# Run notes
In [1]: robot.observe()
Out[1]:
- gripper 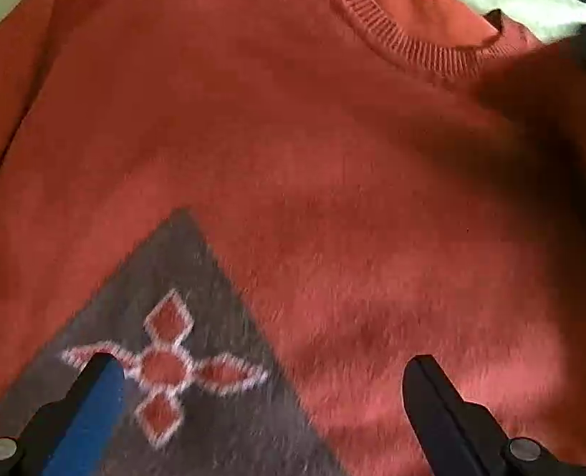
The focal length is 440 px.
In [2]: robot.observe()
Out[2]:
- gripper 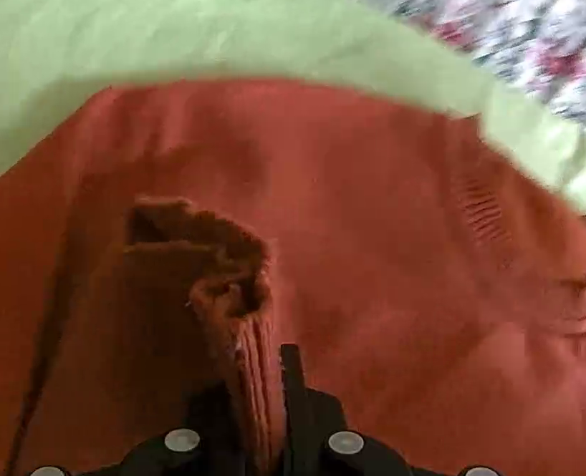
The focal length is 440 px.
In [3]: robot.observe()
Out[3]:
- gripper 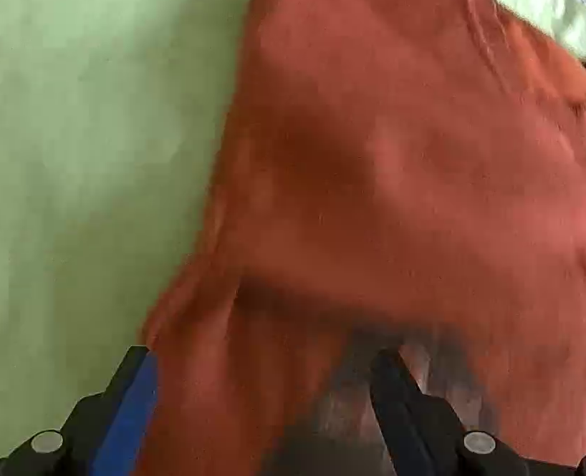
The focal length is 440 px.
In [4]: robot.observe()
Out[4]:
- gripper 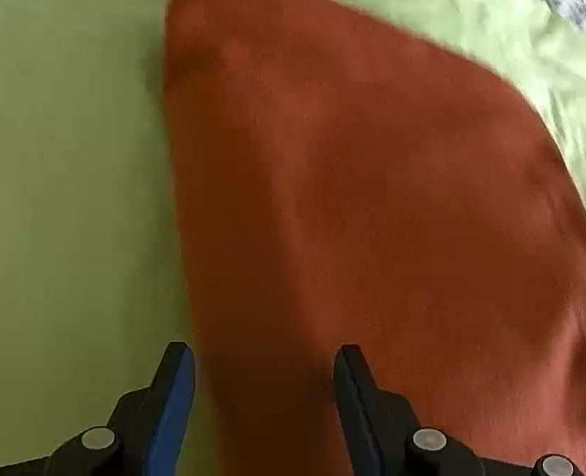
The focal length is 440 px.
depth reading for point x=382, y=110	193 mm
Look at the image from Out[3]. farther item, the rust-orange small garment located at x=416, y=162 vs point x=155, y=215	the rust-orange small garment located at x=416, y=162
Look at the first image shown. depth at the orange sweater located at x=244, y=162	194 mm
